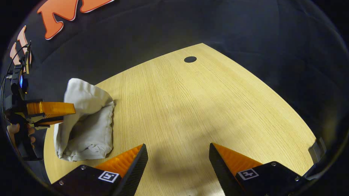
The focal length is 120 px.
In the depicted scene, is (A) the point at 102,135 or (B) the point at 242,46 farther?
(B) the point at 242,46

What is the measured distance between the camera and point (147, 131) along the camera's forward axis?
0.287m

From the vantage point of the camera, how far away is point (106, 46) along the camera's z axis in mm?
397

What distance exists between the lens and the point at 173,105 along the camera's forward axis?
1.068 ft

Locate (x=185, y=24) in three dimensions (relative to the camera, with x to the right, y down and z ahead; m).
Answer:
(0.046, -0.361, 0.434)

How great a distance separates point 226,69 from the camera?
38.0 centimetres

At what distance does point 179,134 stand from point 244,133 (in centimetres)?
14.8

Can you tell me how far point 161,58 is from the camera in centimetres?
53.4

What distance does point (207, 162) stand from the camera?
0.660 ft

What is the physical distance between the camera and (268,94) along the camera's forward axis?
26.8 cm

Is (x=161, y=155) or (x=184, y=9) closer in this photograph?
(x=161, y=155)

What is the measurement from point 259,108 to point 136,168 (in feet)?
0.984

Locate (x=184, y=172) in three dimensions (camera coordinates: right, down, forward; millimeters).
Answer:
(19, 169, 197)

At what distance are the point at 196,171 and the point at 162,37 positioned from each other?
0.545 meters

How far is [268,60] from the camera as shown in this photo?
0.458m

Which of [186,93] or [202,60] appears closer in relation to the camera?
[186,93]

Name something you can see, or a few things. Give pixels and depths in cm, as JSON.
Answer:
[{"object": "pale wooden table", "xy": [196, 107], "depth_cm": 30.6}]

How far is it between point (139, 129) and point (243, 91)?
307mm
